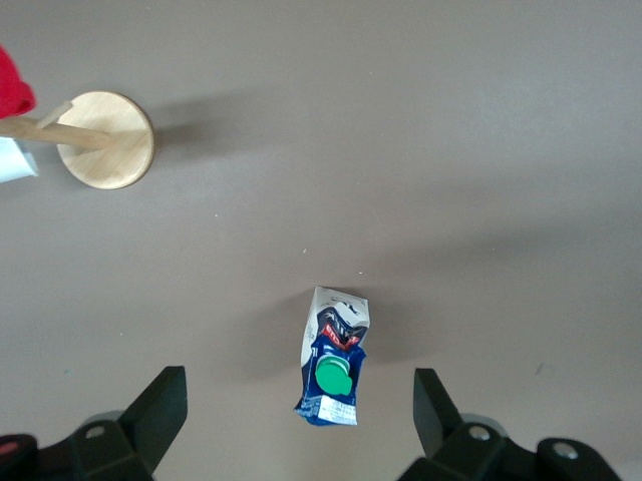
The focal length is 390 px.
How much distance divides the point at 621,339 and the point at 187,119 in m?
0.683

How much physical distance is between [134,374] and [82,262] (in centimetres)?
18.3

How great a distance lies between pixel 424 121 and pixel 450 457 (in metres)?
0.476

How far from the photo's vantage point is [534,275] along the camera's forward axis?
0.541 metres

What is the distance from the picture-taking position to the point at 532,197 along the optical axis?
1.712 feet

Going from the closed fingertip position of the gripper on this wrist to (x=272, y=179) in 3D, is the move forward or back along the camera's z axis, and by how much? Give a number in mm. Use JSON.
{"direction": "forward", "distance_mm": 359}

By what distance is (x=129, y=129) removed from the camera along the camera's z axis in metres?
0.504

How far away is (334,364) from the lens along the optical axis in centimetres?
35.7

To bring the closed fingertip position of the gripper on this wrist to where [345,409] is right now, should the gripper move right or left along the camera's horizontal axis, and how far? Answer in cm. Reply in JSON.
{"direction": "right", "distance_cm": 3.1}

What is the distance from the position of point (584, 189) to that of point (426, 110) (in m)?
0.239

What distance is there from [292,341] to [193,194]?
24.9cm

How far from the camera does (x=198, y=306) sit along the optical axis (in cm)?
55.7

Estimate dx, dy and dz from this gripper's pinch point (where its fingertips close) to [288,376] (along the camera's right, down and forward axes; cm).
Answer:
(-4.3, 13.3, 41.2)

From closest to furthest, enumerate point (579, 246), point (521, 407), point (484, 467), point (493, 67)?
point (484, 467) → point (493, 67) → point (579, 246) → point (521, 407)

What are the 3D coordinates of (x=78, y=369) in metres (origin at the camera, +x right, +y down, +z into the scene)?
(-0.369, 0.188, 0.580)

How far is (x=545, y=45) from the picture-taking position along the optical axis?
1.600 ft

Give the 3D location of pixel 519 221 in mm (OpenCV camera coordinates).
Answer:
(266, -31, 528)

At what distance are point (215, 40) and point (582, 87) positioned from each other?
475 mm

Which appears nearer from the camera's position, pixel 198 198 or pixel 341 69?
pixel 341 69

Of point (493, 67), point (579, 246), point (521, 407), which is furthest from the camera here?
point (521, 407)

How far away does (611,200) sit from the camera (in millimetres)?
521

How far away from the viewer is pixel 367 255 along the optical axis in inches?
21.24

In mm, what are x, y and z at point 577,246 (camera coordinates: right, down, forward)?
(350, 2, 533)

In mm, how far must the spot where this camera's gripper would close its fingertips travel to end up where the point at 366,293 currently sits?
392

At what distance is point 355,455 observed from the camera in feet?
1.969

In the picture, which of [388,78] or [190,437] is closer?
[388,78]

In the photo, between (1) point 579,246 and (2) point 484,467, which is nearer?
(2) point 484,467
